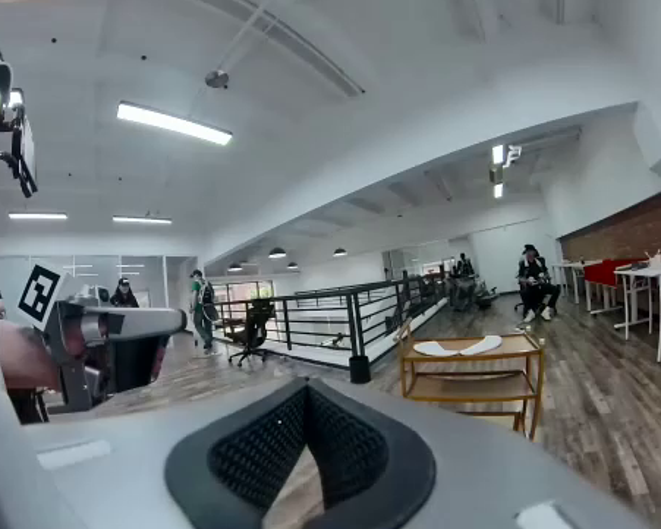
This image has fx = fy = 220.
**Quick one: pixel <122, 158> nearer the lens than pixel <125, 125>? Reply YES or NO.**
NO

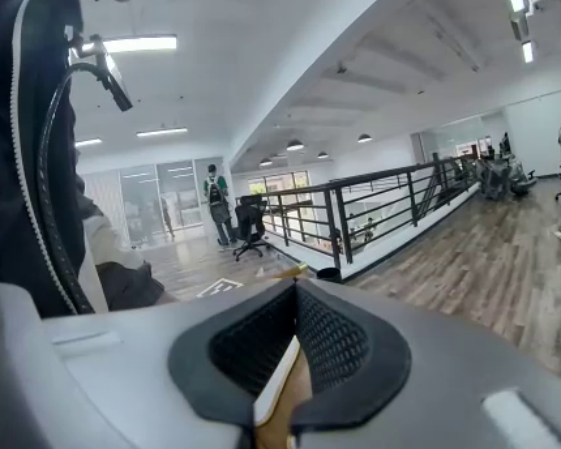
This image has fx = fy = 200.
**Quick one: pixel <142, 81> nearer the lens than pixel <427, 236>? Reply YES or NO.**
NO

